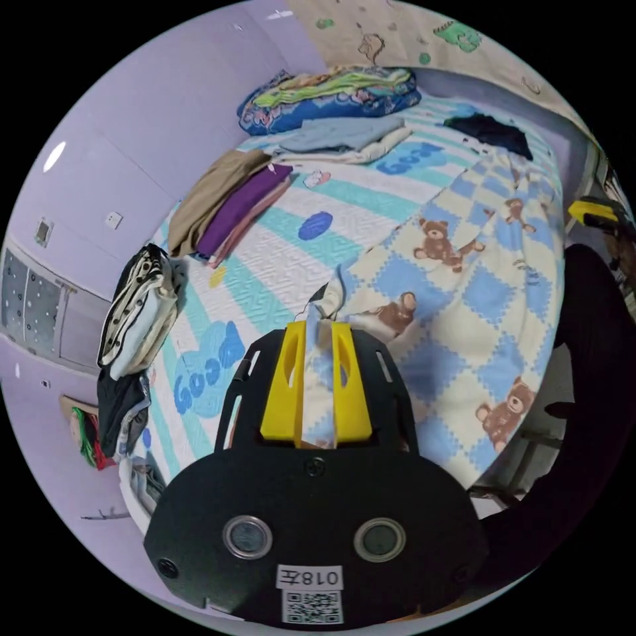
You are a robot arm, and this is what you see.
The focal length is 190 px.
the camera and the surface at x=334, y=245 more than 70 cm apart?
No.
